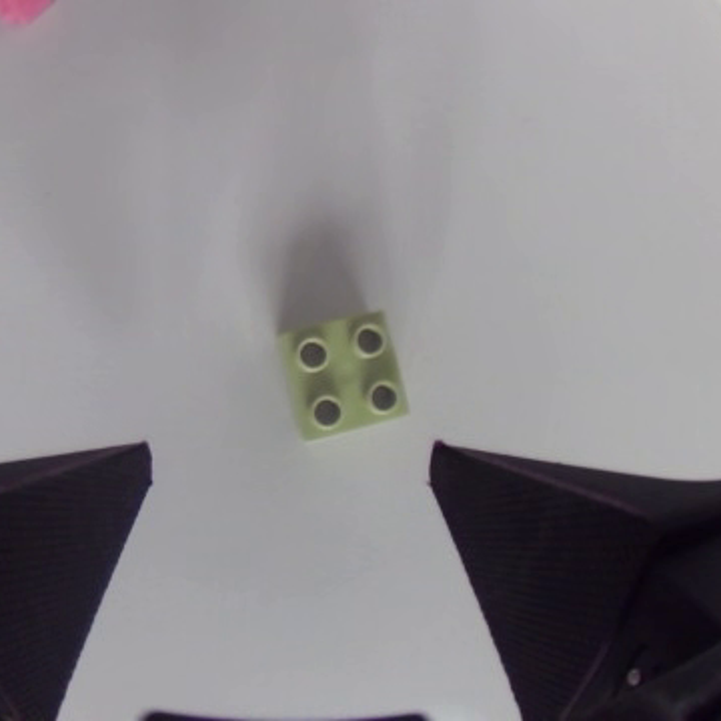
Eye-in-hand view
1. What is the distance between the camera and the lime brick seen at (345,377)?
12.7 centimeters, roughly.
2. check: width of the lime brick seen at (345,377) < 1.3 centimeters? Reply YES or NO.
NO.
